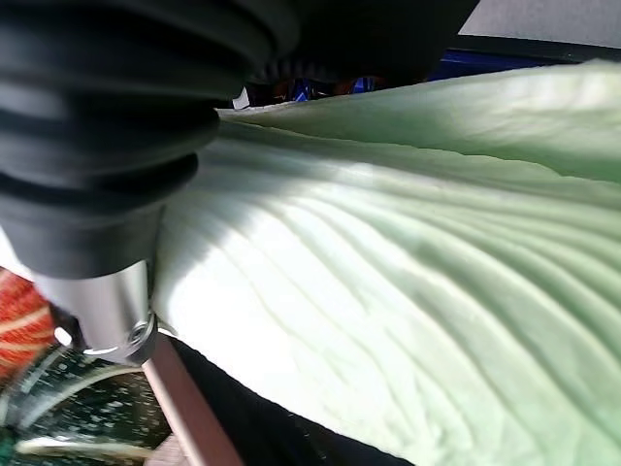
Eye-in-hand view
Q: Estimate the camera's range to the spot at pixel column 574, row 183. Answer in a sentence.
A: In camera coordinates, the spot at pixel column 574, row 183 has a depth of 2.8 inches.
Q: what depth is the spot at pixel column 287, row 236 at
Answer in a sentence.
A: The distance from the camera to the spot at pixel column 287, row 236 is 3.1 inches.
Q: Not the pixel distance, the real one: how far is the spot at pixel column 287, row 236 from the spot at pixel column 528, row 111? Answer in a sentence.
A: The actual distance between the spot at pixel column 287, row 236 and the spot at pixel column 528, row 111 is close to 2.8 inches.
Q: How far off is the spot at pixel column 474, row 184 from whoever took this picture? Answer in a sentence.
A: In camera coordinates, the spot at pixel column 474, row 184 has a depth of 2.9 inches.
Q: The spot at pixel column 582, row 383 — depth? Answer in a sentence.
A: From where the picture was taken, the spot at pixel column 582, row 383 is about 2.5 inches away.
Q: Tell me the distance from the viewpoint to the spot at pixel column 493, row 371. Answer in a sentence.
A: The distance between the lens and the spot at pixel column 493, row 371 is 2.7 inches.
